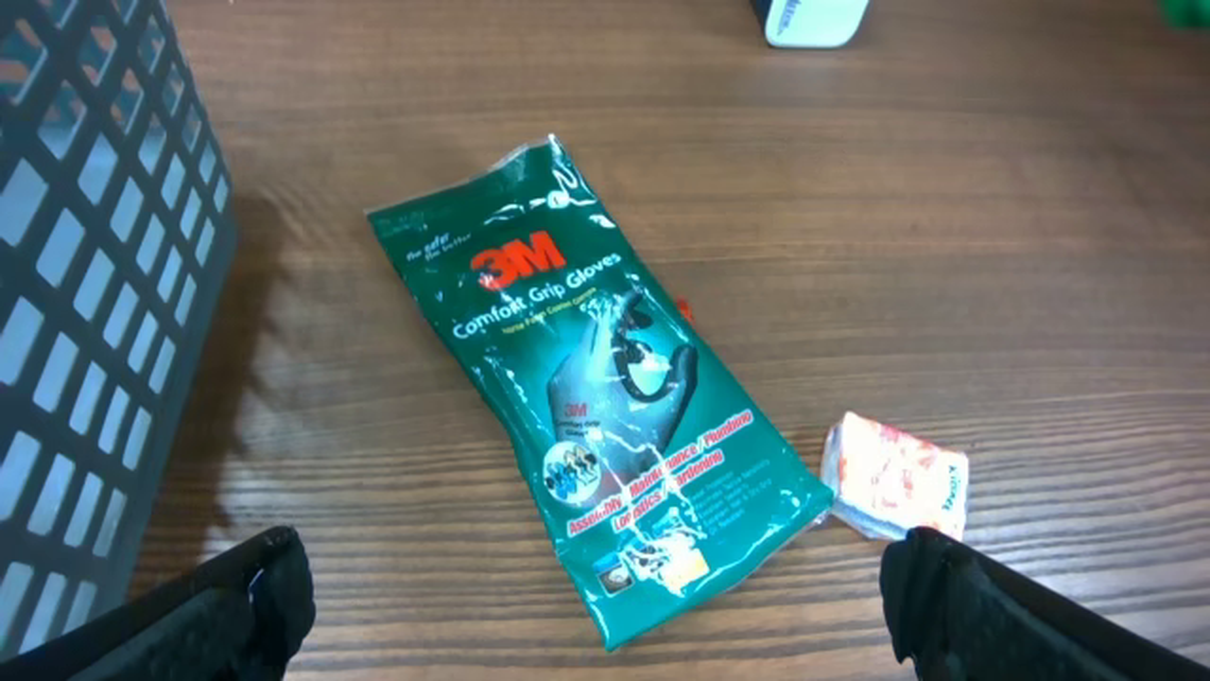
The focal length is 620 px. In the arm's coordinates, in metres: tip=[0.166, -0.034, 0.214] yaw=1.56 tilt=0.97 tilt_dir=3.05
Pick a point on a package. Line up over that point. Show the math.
Package: at (674, 488)
Going straight down, the gripper lands at: (546, 644)
Gap right in the image ≈ 0.060 m
Gap up in the image ≈ 0.072 m
Image right, in the arm's axes = (cos(yaw), sin(yaw)) = (cos(1.56), sin(1.56)) = (0.011, 1.000)
Image up, in the arm's axes = (-sin(yaw), cos(yaw)) = (-1.000, 0.011)
Move = gap right · image right + gap up · image up = 0.060 · (0.011, 1.000) + 0.072 · (-1.000, 0.011) = (-0.071, 0.061) m
Target = tip + move = (0.166, -0.034) + (-0.071, 0.061) = (0.095, 0.027) m
Length of the move = √((-0.071)² + 0.061²) = 0.094 m
Lined up before the move (within 0.02 m)? 0.094 ≥ 0.02, so no
